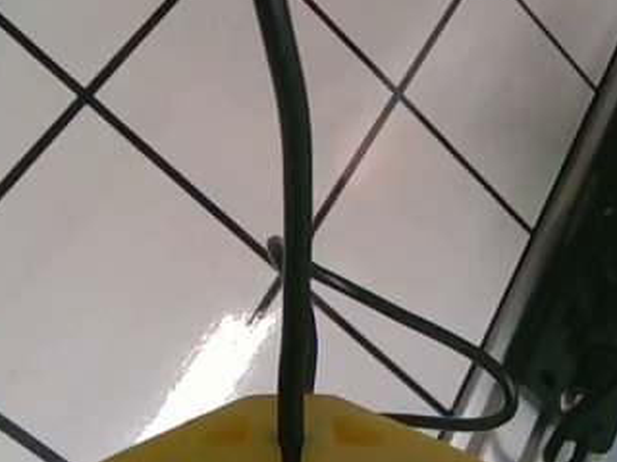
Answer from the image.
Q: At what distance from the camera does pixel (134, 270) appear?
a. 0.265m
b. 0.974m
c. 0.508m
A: a. 0.265m
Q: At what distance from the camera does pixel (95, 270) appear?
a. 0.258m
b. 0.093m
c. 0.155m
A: a. 0.258m
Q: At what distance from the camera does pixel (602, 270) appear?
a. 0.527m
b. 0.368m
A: b. 0.368m
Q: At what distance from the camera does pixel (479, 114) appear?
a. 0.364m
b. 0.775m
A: a. 0.364m
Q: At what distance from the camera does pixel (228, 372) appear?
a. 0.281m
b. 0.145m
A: a. 0.281m
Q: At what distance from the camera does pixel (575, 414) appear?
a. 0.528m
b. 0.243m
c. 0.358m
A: c. 0.358m
